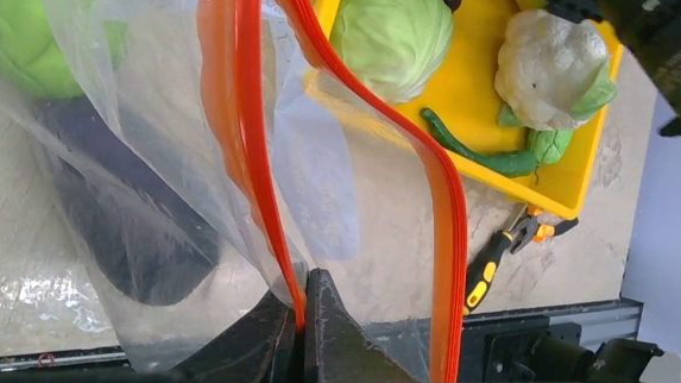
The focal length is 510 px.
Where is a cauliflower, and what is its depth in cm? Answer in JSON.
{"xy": [553, 80], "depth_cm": 44.4}
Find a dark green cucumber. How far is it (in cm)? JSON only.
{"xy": [515, 163], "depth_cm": 51.6}
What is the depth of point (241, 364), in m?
0.079
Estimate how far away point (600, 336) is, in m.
0.735
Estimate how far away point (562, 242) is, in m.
0.650
